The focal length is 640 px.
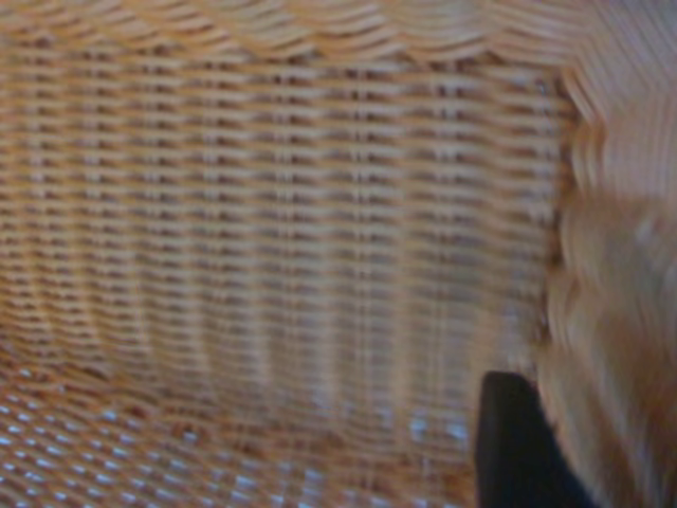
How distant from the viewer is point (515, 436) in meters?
0.100

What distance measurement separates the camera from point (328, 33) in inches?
6.43

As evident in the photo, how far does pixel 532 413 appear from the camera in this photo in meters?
0.107

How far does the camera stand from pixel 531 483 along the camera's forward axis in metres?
0.088

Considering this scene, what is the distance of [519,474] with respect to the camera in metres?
0.090
